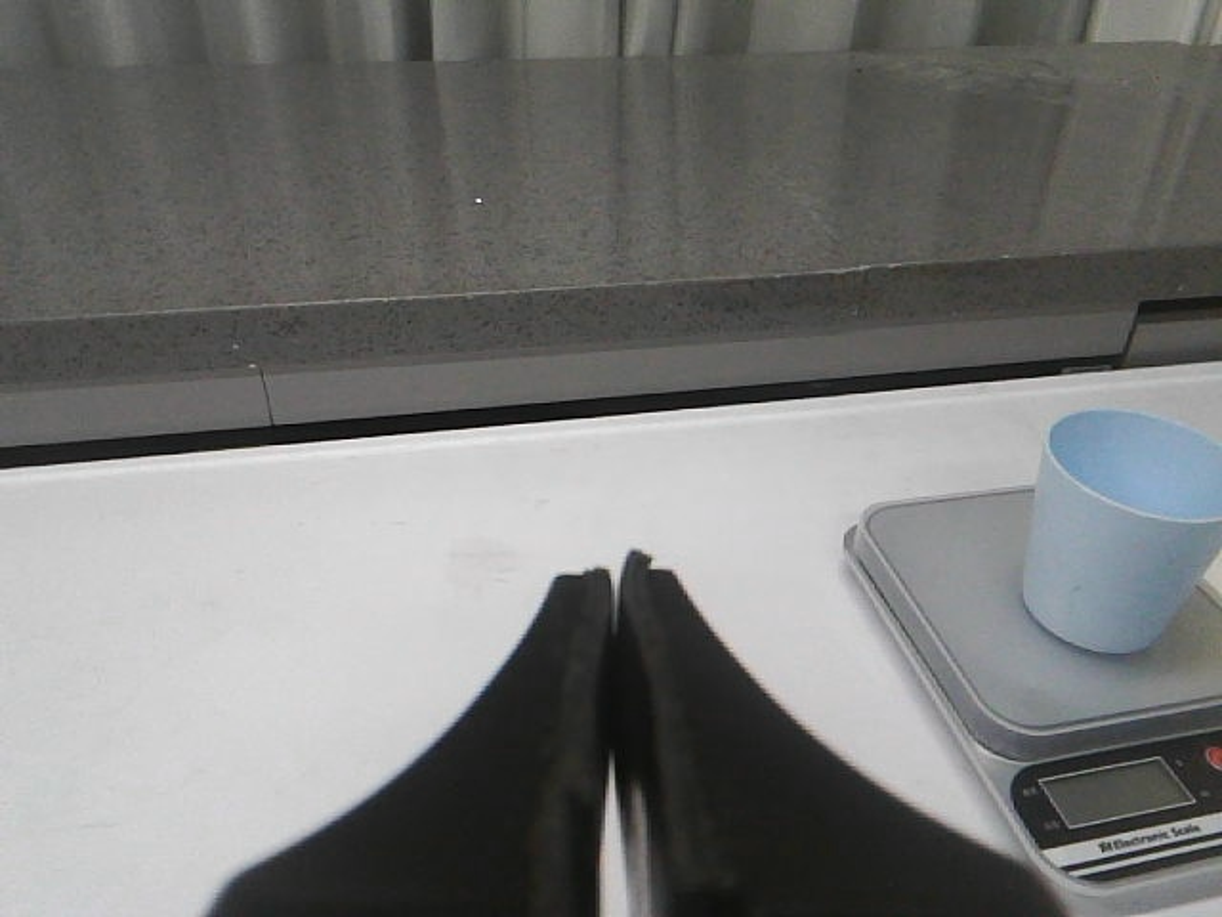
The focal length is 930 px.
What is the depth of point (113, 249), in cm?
59.8
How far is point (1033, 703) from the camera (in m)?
0.373
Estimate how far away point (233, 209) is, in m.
0.657
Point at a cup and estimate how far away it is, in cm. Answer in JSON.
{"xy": [1117, 528], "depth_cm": 34.7}
